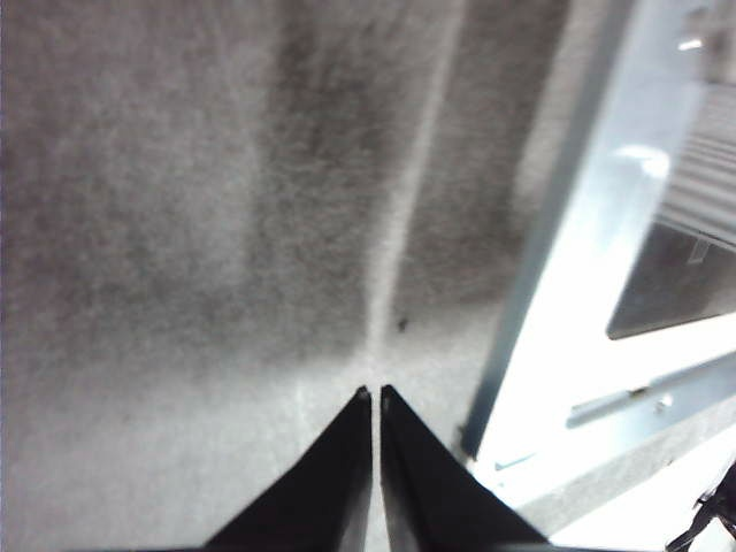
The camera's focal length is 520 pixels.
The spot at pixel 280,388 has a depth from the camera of 12.8 centimetres.
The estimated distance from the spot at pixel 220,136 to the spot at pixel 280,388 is 6.3 centimetres.
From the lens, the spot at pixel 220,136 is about 9.4 centimetres away.
